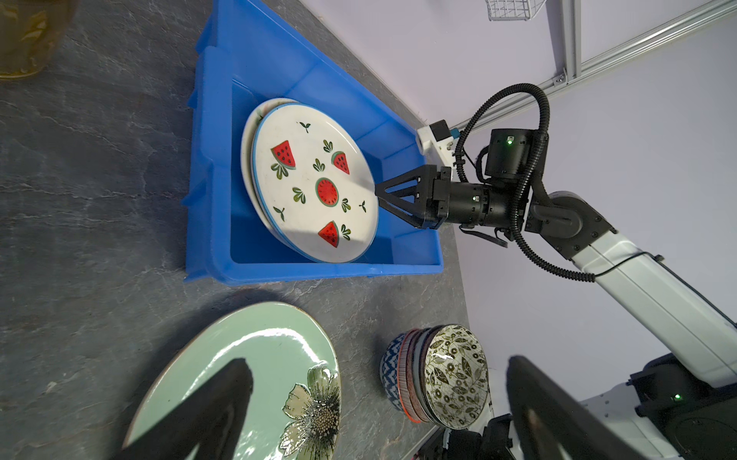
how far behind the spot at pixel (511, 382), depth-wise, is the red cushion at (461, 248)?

I don't see any red cushion in this image.

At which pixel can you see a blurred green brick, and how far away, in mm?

I can't tell, because I don't see any blurred green brick.

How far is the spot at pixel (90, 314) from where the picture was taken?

Approximately 185 millimetres.

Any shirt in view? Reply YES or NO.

NO

